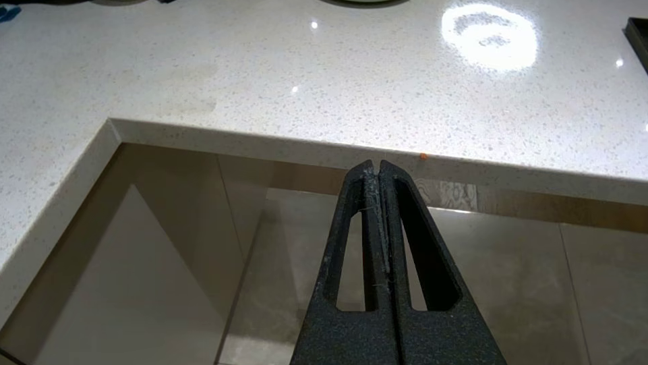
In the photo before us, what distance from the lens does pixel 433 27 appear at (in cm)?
62.3

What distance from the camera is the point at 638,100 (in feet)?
1.671

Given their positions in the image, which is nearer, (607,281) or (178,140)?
(178,140)

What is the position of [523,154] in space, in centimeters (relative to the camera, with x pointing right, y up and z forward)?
(20.5, 2.9, 44.9)

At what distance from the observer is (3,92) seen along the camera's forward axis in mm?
507

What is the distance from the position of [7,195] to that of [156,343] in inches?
15.65

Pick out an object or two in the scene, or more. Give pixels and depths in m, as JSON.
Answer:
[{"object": "floor tiles", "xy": [284, 287], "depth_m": 1.295}, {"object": "countertop", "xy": [284, 78], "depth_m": 0.537}]

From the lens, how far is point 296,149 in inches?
18.66

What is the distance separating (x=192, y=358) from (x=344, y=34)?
0.701 meters

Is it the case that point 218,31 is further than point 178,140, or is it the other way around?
point 218,31

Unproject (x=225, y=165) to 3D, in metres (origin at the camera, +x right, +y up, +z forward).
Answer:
(-0.209, 0.035, 0.949)

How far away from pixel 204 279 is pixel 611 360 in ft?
3.587

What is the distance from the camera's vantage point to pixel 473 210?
149.4cm

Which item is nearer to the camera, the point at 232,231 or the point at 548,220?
the point at 232,231

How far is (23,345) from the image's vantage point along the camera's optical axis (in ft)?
1.354

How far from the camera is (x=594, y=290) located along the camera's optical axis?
129.1 cm

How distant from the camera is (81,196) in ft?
1.452

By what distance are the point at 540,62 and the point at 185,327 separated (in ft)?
2.453
